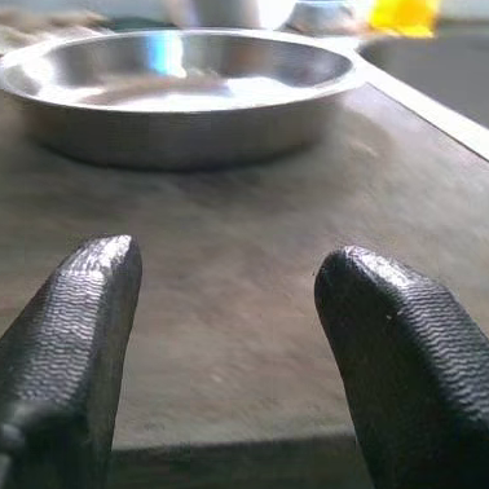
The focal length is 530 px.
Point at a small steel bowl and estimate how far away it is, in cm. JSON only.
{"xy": [96, 119], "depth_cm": 20.2}
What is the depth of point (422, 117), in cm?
28.5
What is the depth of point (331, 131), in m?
0.27
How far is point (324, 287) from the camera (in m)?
0.11
